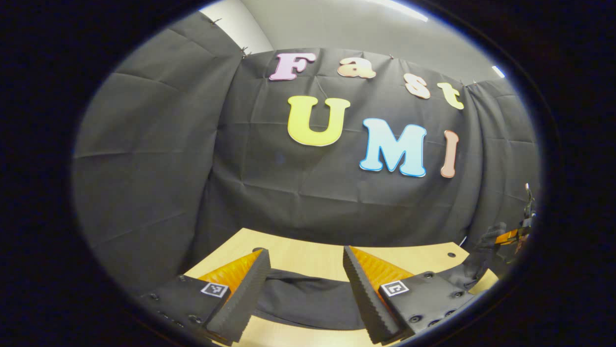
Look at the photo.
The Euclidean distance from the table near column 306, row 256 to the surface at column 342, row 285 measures 8.6 in.
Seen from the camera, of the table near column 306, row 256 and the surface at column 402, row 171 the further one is the surface at column 402, row 171.
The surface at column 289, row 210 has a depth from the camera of 34.3 in.
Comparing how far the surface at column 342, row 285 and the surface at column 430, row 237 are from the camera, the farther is the surface at column 430, row 237.
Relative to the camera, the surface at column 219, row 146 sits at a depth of 39.9 in.
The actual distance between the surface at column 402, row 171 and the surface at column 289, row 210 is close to 26.3 in.
